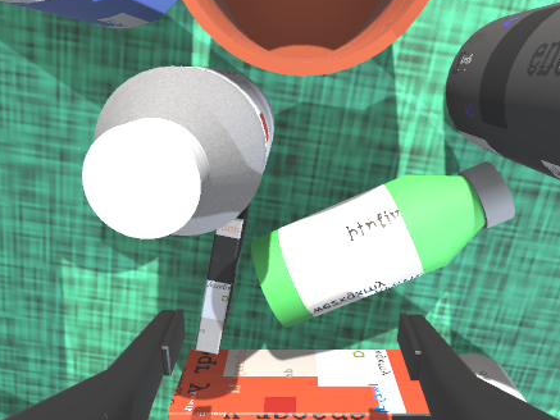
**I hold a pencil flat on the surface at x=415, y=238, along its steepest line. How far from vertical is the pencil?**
82°

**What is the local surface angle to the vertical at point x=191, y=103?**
32°

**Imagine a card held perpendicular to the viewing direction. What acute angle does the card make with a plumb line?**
73°

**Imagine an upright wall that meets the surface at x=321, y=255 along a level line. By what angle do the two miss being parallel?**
60°

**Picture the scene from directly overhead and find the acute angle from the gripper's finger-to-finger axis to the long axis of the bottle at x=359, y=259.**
25°

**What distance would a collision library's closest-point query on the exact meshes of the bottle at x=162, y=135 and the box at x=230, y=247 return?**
0.7cm

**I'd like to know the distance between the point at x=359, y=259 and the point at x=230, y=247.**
5.9cm

